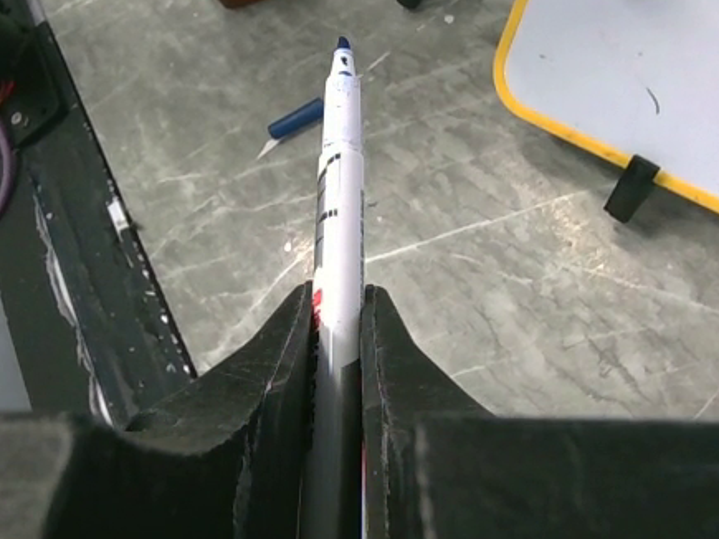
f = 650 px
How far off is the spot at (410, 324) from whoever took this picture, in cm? 35.7 cm.
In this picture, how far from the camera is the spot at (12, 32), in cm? 53.0 cm.
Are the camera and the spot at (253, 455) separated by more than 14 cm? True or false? False.
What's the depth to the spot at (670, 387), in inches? 11.8 in.
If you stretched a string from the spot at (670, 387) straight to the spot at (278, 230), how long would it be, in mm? 235 mm.
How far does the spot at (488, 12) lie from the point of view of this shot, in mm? 389 mm.
